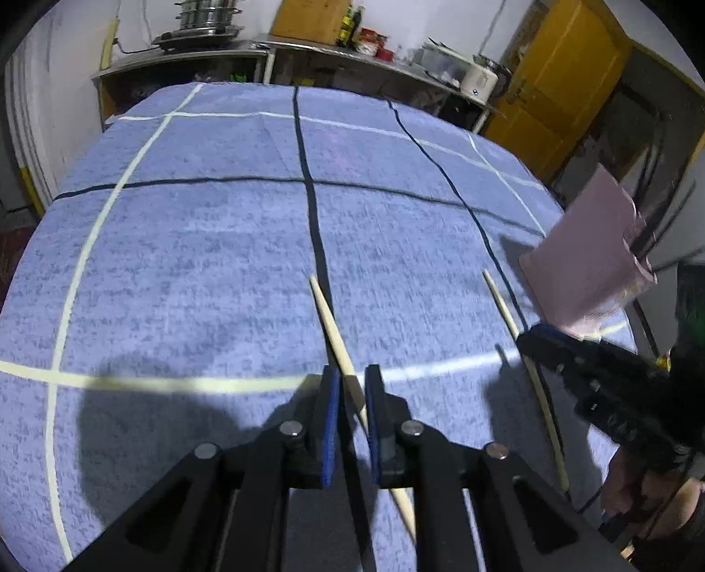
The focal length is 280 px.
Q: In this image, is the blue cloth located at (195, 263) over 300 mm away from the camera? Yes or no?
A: No
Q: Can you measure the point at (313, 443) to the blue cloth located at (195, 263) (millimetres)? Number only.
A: 123
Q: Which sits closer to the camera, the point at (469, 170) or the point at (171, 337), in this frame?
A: point at (171, 337)
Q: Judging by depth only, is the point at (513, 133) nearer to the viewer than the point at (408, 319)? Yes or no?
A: No
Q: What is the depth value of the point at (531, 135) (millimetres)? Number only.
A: 1249
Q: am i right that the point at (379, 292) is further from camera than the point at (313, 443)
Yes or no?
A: Yes
